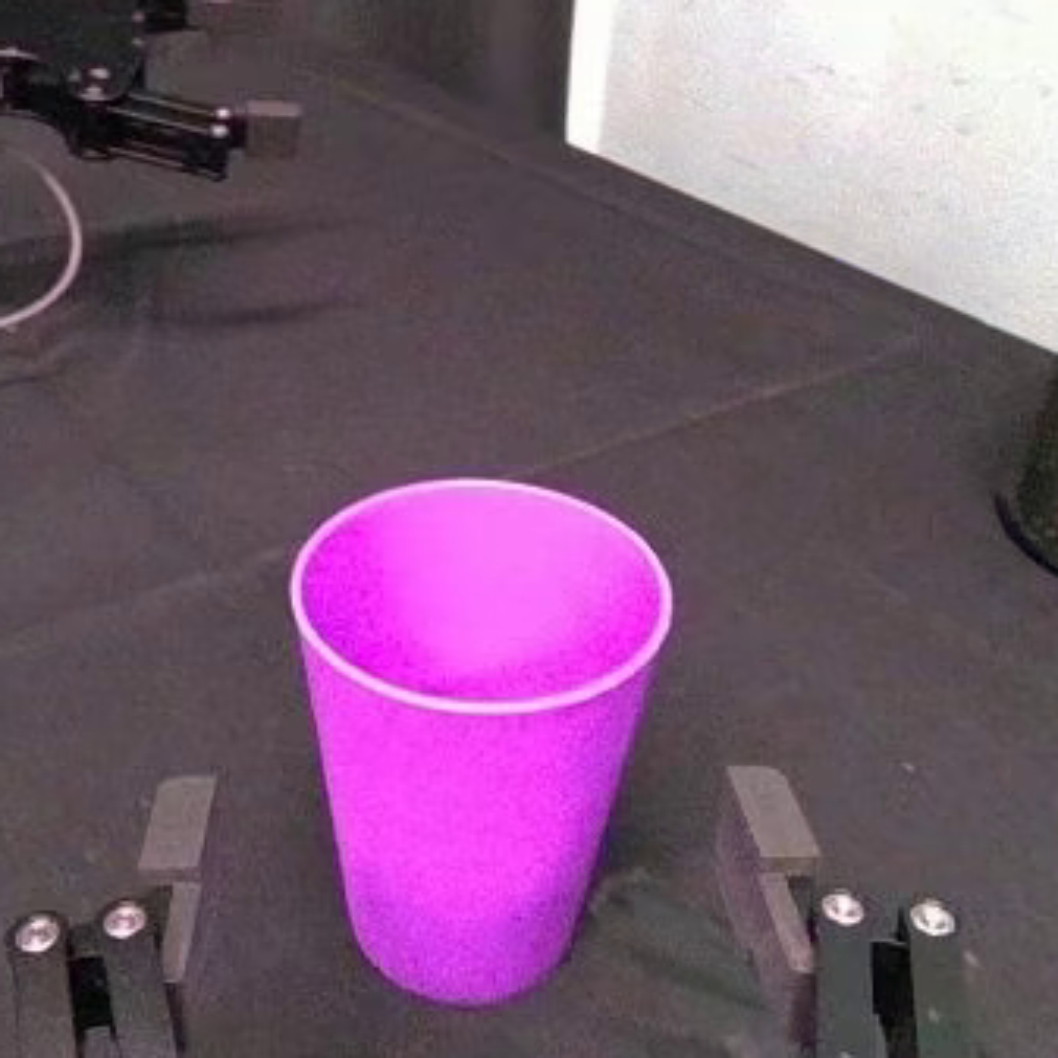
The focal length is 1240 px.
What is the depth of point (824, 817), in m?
0.273
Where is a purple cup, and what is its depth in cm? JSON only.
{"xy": [478, 733], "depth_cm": 18.4}
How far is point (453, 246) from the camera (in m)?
0.573
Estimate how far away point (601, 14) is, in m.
1.089
